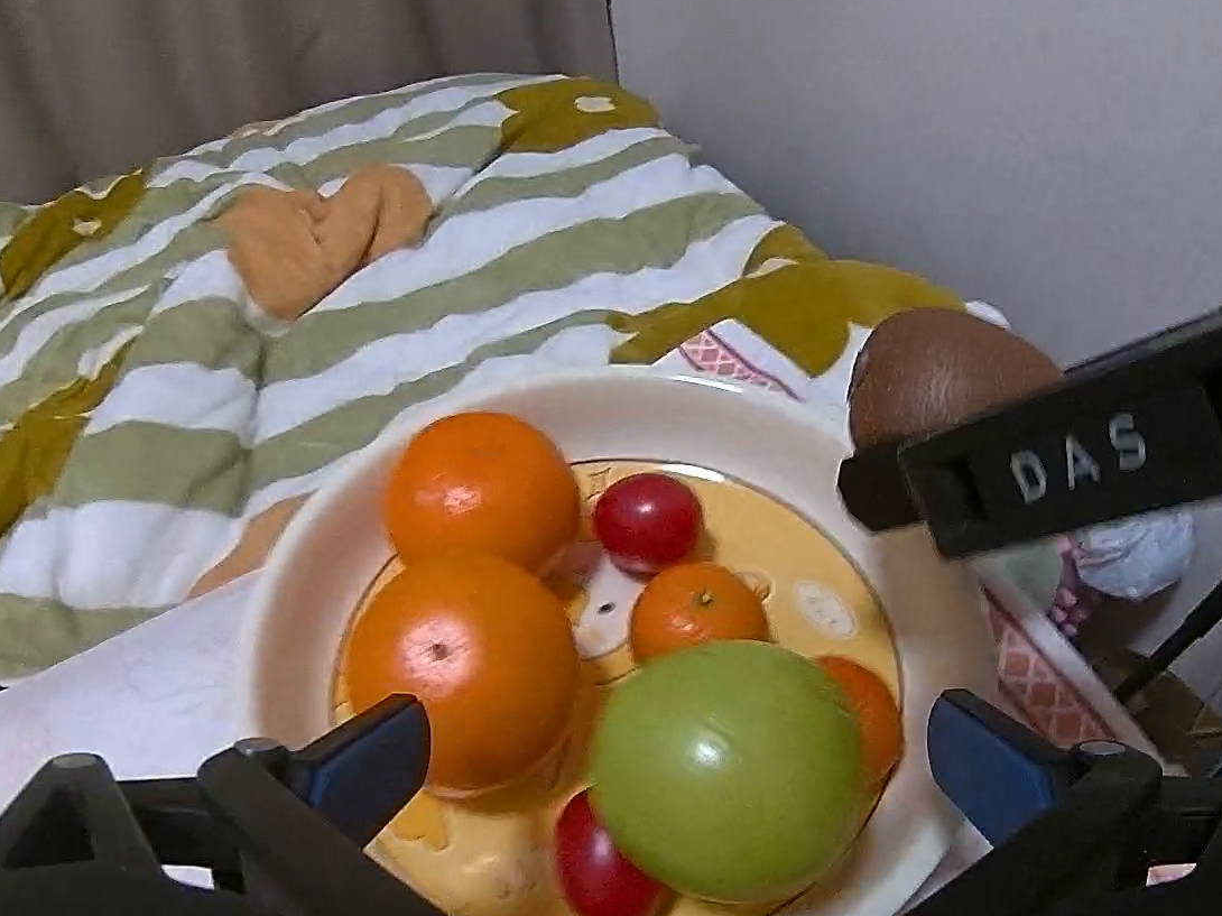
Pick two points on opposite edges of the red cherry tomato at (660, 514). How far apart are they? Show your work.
Real size ≈ 3.0 cm
Edges: (601, 544), (696, 497)
Size in the image = √((696 − 601)² + (544 − 497)²) = 106 px
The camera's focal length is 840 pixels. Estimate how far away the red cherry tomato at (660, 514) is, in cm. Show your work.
Depth = focal length × real size ÷ size in the image = 840 × 3.0 ÷ 106 = 23.8 cm
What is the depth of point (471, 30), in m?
1.168
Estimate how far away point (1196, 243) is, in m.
0.534
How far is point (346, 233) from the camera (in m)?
0.712
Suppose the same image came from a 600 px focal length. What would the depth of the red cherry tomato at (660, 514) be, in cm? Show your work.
Depth = focal length × real size ÷ size in the image = 600 × 3.0 ÷ 106 = 17.0 cm
